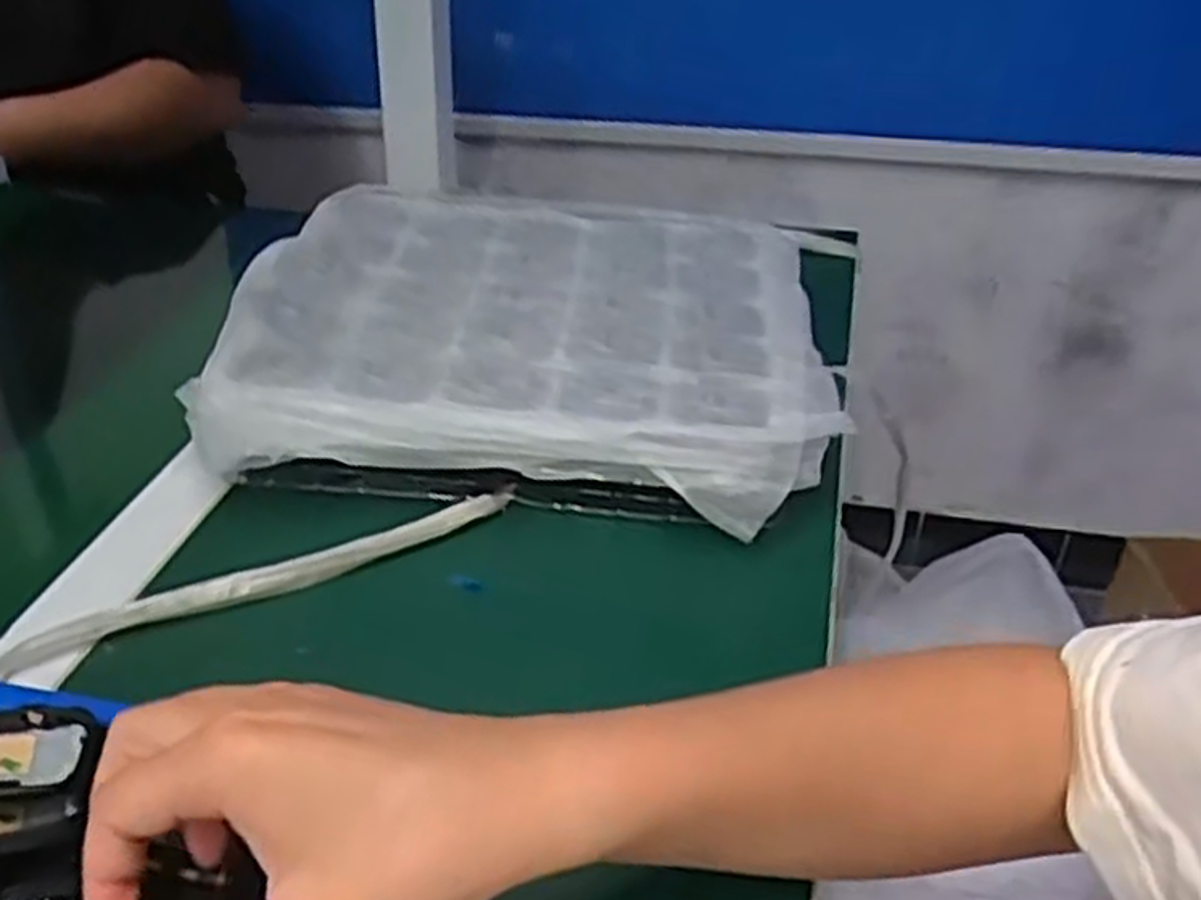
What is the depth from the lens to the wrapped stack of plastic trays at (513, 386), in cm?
58.1
